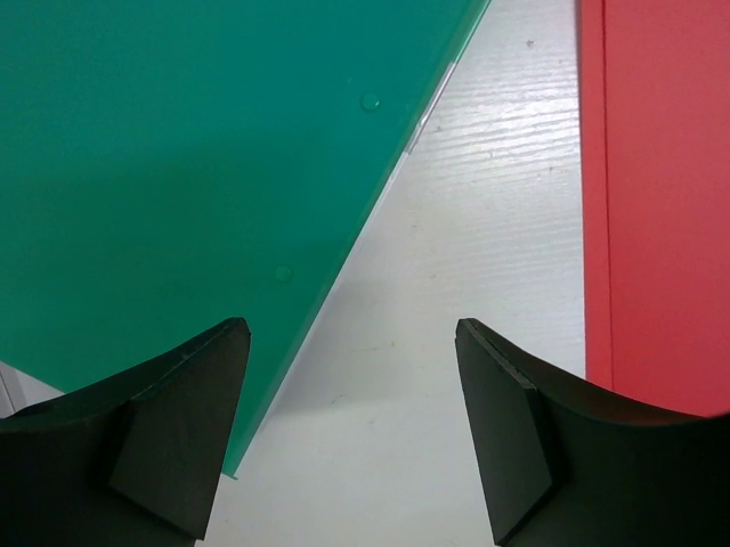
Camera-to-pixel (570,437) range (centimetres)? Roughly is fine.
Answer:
Around 7 cm
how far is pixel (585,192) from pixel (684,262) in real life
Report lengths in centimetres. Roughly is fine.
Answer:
Around 6 cm
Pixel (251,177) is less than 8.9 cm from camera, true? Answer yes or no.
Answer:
No
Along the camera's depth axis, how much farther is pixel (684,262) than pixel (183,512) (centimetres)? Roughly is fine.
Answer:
Around 12 cm
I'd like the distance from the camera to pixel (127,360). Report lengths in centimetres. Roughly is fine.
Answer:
Around 22 cm
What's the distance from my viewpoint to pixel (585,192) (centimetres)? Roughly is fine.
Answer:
Around 21 cm
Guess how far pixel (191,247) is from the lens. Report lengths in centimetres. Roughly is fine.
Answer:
Around 21 cm
